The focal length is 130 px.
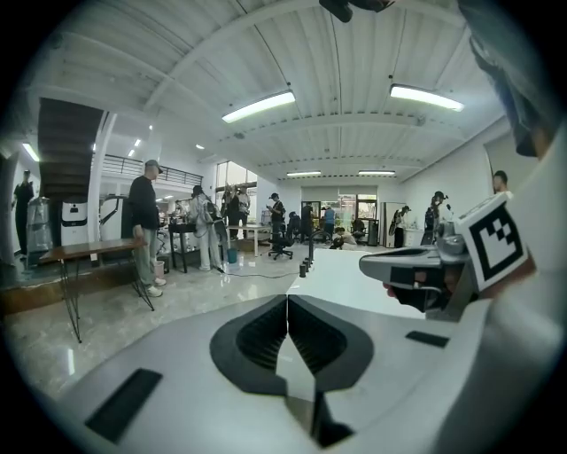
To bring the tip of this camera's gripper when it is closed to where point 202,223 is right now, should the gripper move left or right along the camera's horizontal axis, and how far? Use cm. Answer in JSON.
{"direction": "left", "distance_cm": 147.1}

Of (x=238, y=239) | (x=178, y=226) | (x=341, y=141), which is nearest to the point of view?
(x=178, y=226)

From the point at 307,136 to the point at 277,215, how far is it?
90.65 inches

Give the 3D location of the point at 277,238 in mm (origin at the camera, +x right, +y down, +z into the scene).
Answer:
(-208, 288, 3379)

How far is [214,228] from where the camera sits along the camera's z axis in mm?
2258

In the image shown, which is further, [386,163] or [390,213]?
[390,213]

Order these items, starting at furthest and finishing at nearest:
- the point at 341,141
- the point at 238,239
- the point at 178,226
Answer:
the point at 238,239 > the point at 341,141 > the point at 178,226

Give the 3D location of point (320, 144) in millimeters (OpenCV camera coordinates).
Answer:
(876, -2138, 3055)

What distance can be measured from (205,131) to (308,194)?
165.73 inches

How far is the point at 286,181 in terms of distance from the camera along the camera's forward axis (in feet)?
18.240

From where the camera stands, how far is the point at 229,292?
1625 millimetres

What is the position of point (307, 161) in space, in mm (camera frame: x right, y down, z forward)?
(719, -2166, 4125)

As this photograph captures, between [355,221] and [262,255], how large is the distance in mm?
3852

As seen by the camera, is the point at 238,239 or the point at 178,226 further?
the point at 238,239

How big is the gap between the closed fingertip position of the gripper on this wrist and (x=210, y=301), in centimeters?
174.4

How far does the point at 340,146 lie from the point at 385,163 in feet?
5.307

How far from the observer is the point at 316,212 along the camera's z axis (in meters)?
5.363

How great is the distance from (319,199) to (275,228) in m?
2.464

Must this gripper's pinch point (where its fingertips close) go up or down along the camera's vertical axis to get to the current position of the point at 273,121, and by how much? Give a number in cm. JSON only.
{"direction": "up", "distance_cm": 217.3}

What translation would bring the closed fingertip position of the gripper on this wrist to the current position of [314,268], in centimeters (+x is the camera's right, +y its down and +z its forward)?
(24.3, 29.9, 101.3)

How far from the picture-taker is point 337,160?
3782mm

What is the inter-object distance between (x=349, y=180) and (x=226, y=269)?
5.228 m

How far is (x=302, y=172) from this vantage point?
440.1 cm

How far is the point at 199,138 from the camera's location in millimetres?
2354

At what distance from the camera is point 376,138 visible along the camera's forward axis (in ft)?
8.003

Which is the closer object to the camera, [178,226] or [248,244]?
[178,226]

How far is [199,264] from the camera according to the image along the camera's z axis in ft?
8.152
